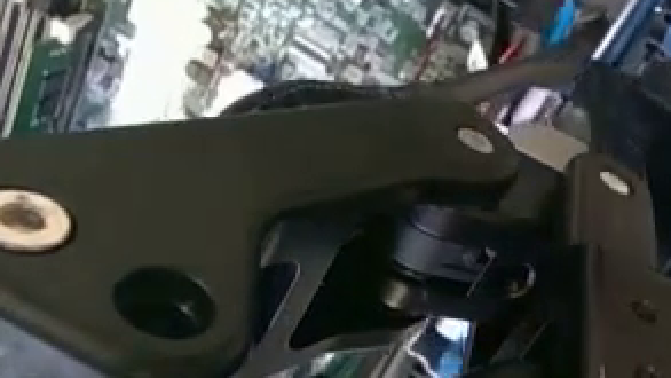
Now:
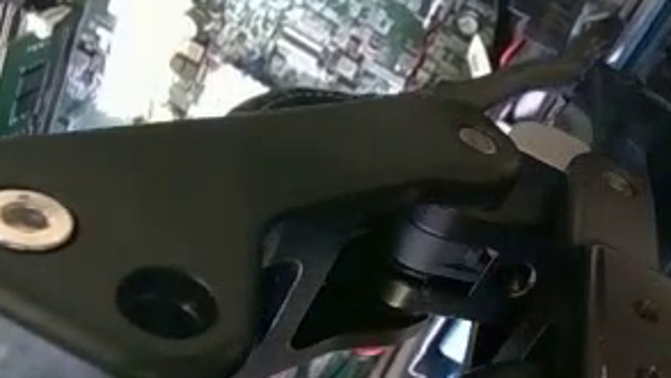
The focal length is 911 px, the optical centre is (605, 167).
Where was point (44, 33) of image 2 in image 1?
[67, 38]
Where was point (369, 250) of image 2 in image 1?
on the gripper
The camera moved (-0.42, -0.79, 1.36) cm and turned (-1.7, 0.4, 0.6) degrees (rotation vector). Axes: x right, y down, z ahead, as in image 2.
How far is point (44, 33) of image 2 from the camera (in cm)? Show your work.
Match in image 1: (67, 38)
Lens distortion: too large to triangulate
Estimated depth ~ 31.3 cm
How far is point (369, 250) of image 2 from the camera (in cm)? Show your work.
Match in image 1: it moves with the camera, so can't triangulate
Estimated depth ~ 10.6 cm
